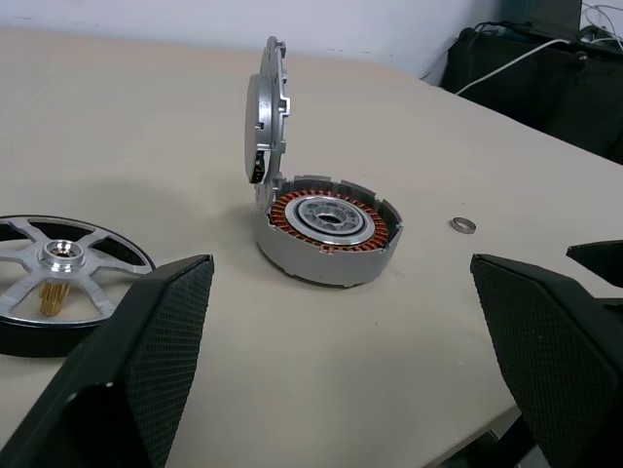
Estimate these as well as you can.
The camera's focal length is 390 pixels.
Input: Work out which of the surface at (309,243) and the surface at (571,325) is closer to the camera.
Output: surface at (571,325)
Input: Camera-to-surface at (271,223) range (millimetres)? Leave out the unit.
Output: 228
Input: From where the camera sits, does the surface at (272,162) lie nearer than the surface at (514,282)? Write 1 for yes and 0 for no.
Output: 0
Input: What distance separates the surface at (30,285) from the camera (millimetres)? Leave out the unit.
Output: 154
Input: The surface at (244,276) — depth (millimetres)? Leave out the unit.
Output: 221
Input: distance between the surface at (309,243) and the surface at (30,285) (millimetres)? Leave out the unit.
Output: 128
